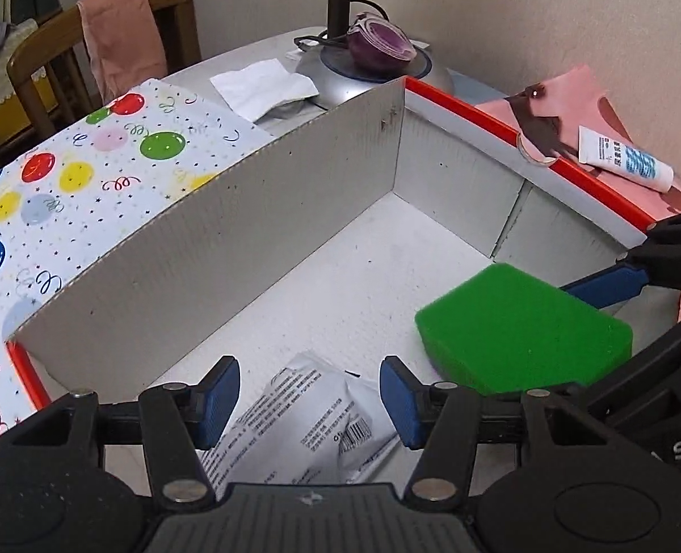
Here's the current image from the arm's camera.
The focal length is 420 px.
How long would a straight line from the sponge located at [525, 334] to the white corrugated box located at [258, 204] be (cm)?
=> 16
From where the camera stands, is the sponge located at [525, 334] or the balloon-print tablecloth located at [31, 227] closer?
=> sponge
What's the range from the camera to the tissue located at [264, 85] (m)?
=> 0.44
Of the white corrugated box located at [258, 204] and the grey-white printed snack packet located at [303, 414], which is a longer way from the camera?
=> white corrugated box
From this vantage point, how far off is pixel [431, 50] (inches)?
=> 22
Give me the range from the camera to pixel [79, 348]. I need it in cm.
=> 18
